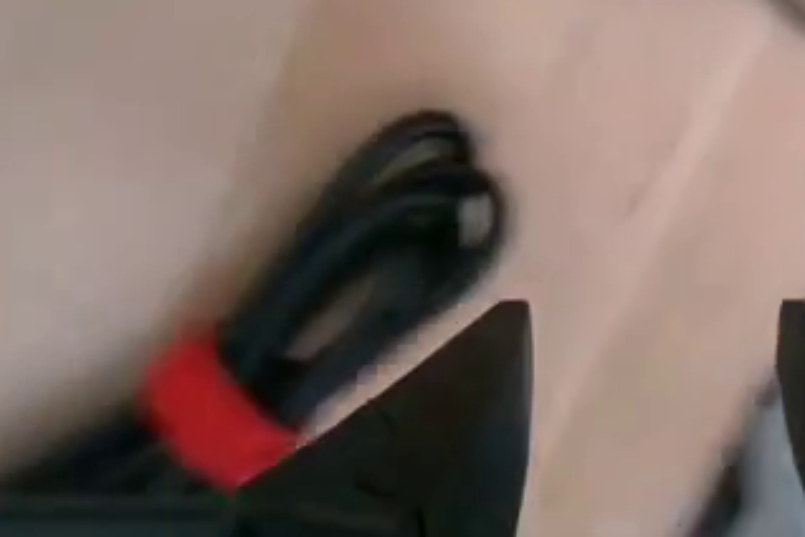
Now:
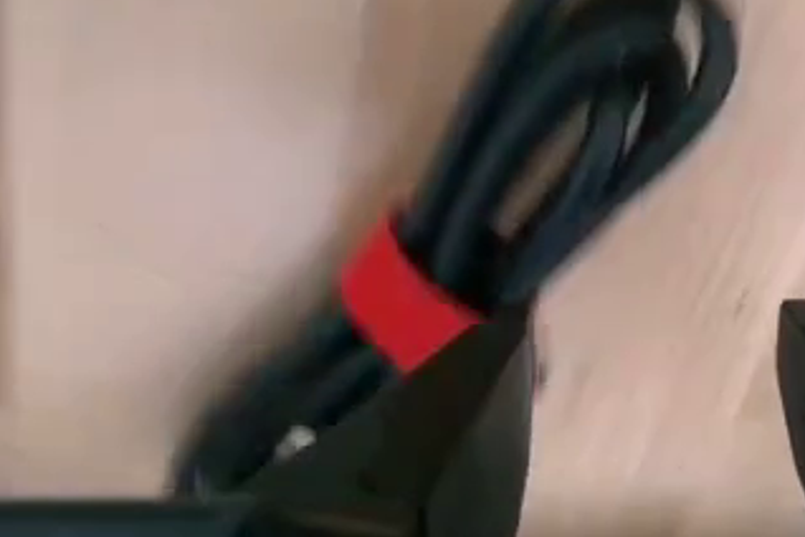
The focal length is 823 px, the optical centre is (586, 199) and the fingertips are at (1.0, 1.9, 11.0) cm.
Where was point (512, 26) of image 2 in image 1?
[345, 183]
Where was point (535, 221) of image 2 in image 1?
[331, 344]
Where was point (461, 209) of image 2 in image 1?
[269, 328]
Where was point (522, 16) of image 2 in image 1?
[354, 177]
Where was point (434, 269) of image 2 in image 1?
[239, 374]
